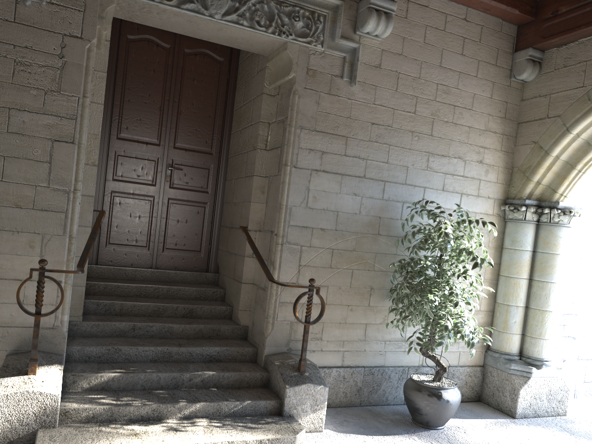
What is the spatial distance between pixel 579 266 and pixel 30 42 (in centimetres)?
472

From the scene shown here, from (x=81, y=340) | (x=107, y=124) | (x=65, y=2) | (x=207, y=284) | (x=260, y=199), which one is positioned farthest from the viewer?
(x=207, y=284)

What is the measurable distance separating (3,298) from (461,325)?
109 inches

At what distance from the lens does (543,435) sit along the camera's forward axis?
3.73 m

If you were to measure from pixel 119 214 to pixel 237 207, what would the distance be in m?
1.00

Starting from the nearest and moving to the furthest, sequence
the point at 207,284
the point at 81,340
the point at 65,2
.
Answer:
the point at 65,2, the point at 81,340, the point at 207,284

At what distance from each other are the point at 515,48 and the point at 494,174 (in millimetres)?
1043

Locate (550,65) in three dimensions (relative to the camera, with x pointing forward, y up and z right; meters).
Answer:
(4.06, 1.43, 2.02)

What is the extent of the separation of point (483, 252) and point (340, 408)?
1545mm

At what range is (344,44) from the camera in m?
3.59

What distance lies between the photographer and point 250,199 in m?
3.88

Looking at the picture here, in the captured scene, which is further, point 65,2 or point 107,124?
point 107,124

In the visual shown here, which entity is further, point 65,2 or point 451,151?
point 451,151

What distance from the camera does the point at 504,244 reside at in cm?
428

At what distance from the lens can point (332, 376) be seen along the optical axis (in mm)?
3775

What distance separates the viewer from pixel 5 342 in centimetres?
292

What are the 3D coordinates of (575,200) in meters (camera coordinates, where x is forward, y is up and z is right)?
(4.66, 0.41, 2.54)

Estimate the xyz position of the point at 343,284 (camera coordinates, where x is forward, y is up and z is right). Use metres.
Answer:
(3.77, -0.28, 0.35)

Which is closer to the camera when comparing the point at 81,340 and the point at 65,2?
the point at 65,2

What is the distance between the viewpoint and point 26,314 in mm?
2956

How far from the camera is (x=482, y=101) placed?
13.6 ft

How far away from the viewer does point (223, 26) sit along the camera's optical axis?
3311 millimetres

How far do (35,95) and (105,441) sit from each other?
75.8 inches
